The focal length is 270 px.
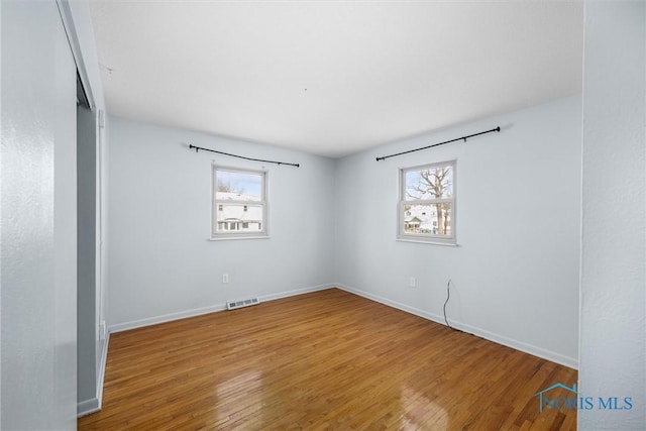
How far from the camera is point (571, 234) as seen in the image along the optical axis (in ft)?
7.85

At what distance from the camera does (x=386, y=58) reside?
74.2 inches

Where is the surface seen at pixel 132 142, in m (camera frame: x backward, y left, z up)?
(-3.09, 2.21, 0.85)

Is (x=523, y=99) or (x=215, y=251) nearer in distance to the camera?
(x=523, y=99)

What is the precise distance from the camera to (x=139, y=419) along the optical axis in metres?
1.69

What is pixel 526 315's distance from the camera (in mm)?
2654

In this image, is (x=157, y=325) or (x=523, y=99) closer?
(x=523, y=99)

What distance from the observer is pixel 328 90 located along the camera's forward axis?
236 centimetres

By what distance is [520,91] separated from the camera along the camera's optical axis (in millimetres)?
2346

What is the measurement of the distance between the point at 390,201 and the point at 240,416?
124 inches

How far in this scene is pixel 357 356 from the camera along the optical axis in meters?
2.49

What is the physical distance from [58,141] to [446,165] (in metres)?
3.55

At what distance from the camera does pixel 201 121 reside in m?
3.15

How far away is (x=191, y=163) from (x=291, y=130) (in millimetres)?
1381

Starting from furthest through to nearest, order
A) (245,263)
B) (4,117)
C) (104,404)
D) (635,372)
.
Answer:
(245,263) → (104,404) → (635,372) → (4,117)

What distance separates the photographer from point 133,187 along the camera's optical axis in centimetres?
310

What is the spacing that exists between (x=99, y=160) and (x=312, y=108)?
1.87 m

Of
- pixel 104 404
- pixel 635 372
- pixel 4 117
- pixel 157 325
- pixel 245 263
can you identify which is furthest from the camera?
pixel 245 263

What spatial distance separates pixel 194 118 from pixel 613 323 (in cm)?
352

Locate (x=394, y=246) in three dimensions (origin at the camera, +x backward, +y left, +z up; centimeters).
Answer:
(-395, -106, -46)

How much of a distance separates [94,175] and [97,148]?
243 millimetres

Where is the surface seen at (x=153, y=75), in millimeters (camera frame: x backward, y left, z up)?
(-2143, 1363, 1131)

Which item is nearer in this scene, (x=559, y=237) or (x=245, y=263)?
(x=559, y=237)
